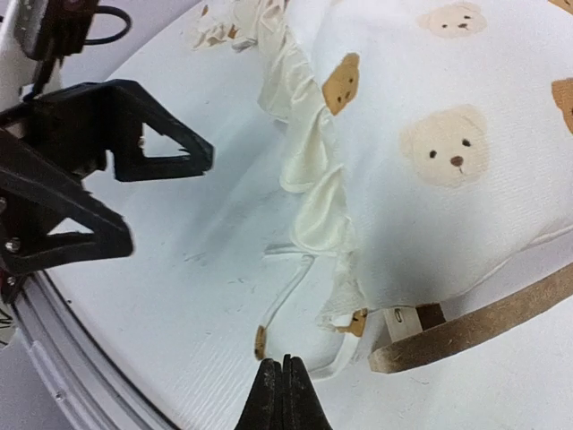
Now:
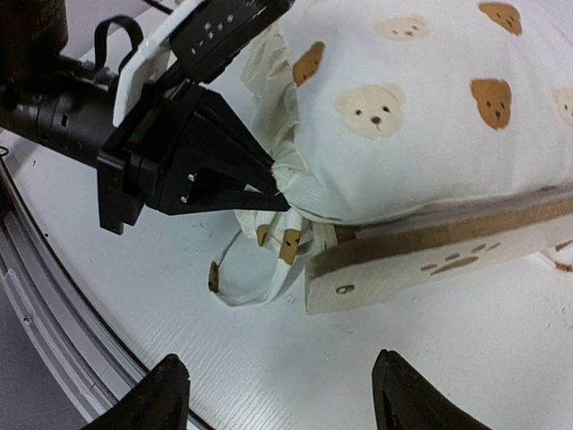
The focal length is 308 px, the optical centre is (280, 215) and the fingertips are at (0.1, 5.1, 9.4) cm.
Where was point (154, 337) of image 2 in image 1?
[202, 411]
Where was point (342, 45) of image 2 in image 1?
[383, 55]
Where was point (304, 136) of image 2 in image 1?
[360, 195]
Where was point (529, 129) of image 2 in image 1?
out of view
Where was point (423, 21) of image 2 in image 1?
[473, 8]
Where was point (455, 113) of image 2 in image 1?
[543, 132]
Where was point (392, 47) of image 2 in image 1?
[448, 50]
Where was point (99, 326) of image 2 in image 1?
[141, 404]
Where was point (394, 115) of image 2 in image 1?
[477, 149]
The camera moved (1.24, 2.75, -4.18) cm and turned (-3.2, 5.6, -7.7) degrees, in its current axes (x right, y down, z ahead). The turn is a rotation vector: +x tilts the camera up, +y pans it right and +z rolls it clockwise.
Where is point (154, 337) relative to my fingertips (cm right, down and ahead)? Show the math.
In image 1: (202, 411)
Lens distortion: too large to triangulate
Estimated depth ~ 26.8 cm
Right of the camera ~ -12.3 cm
Down from the camera ~ 11.9 cm
Offset = (right, down, depth) - fingertips = (-12.3, 11.9, 26.8) - (0.1, 5.1, 9.4) = (-12.4, 6.8, 17.4) cm
Between the fingers? no
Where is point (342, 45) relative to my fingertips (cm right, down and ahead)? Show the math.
In image 1: (383, 55)
Lens distortion: too large to triangulate
Estimated depth ~ 17.2 cm
Right of the camera ~ 3.9 cm
Down from the camera ~ -10.8 cm
Offset = (right, down, depth) - fingertips = (3.9, -10.8, 17.2) - (0.1, 5.1, 9.4) = (3.8, -15.9, 7.8) cm
Between the fingers? no
